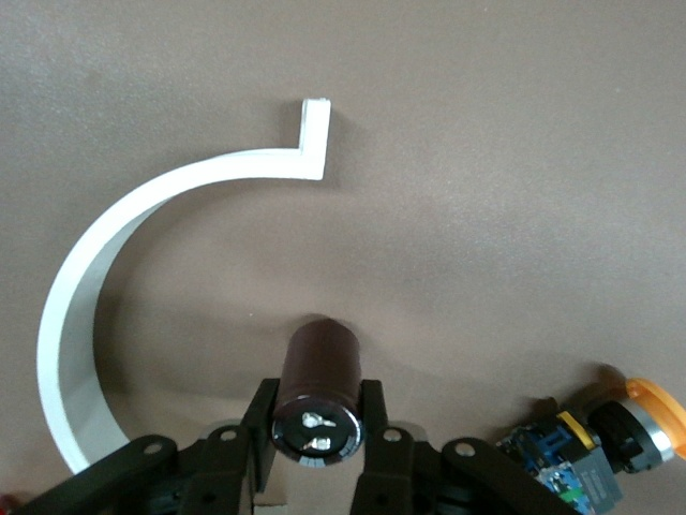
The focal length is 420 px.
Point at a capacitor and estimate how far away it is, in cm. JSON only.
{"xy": [317, 423], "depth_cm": 12.0}
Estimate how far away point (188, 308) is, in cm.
15.5
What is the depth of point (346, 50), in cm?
14.4
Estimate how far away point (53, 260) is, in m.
0.14
